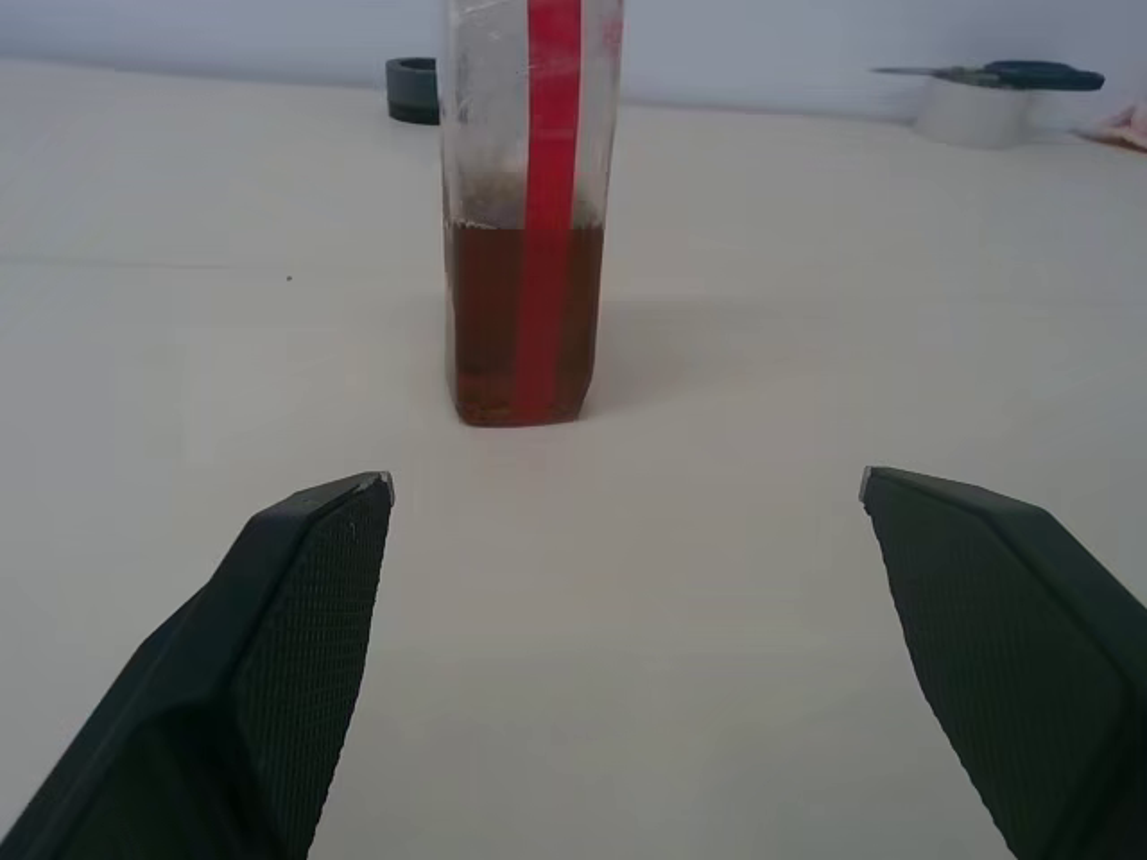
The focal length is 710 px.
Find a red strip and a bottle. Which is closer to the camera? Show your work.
Red strip: at (543, 321), depth ≈ 19.8 cm
Bottle: at (527, 70), depth ≈ 16.5 cm
Compare the depths: 16.5 < 19.8
Closer to the camera: bottle
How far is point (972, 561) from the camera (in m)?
0.077
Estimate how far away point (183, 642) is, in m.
0.061
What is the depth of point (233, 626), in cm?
6.1
